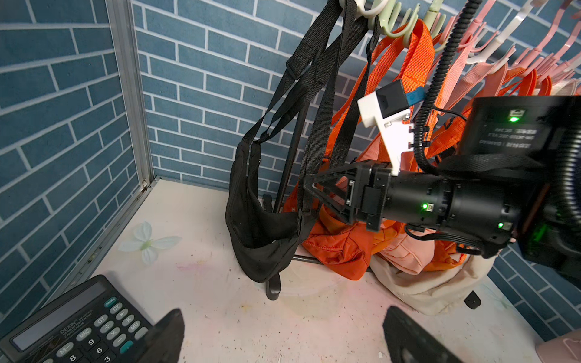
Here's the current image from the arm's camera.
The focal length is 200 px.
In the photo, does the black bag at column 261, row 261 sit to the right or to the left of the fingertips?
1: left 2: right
1
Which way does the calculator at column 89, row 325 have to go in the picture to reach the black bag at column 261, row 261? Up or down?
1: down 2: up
2
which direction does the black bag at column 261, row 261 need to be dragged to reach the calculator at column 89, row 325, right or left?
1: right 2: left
2
